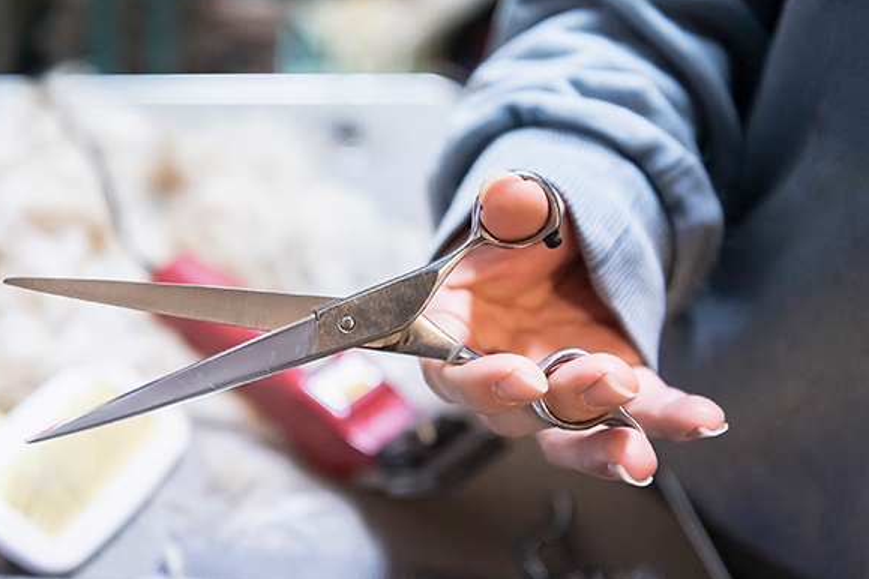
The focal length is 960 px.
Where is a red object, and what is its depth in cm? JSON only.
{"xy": [293, 396], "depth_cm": 43.4}
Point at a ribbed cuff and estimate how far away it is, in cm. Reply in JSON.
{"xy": [596, 219], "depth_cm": 30.6}
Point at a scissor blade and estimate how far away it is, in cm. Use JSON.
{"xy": [186, 299], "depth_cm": 30.5}
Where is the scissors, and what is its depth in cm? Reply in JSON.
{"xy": [305, 329], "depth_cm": 29.5}
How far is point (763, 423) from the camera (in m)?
0.365
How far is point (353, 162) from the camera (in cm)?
59.7
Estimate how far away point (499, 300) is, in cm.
33.5
